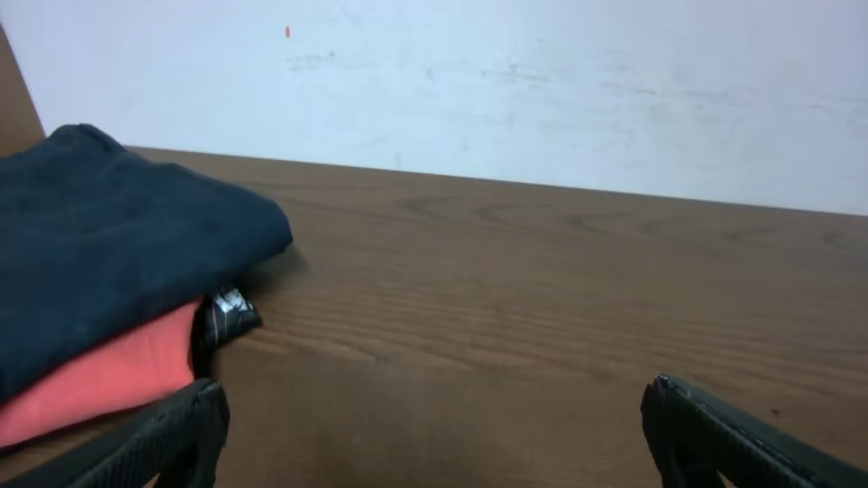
* **forward reach from the fingertips to the navy cloth at pixel column 130, row 232:** 189 millimetres
